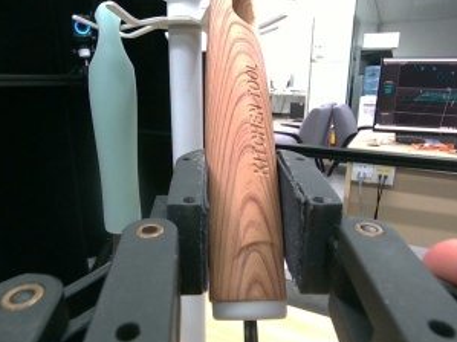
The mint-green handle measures 2.4 centimeters across.
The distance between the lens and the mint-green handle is 17.6 centimeters.
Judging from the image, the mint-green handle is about 12.2 centimeters long.
